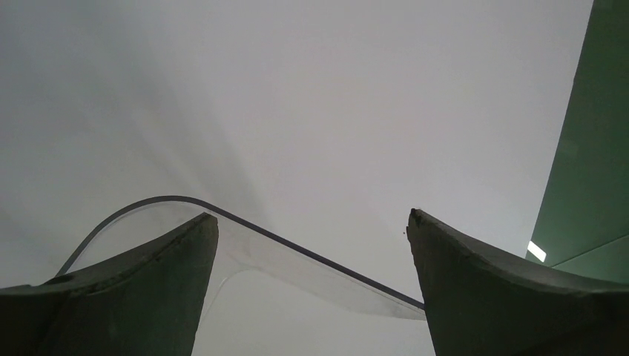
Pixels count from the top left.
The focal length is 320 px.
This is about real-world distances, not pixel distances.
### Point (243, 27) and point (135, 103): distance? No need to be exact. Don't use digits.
five inches

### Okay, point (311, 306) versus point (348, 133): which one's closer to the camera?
point (348, 133)

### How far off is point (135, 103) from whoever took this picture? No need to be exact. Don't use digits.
twelve inches

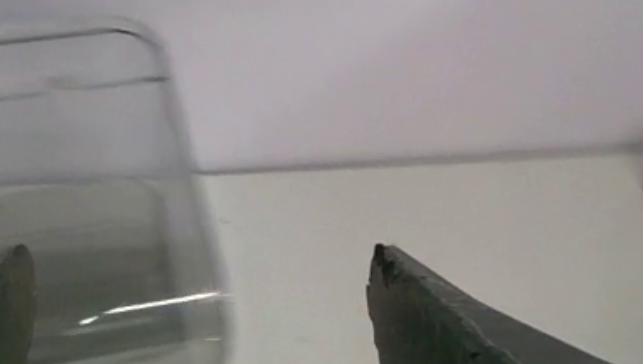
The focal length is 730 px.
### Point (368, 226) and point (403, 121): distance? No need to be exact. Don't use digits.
four inches

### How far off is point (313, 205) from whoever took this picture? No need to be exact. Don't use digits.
twenty-nine inches

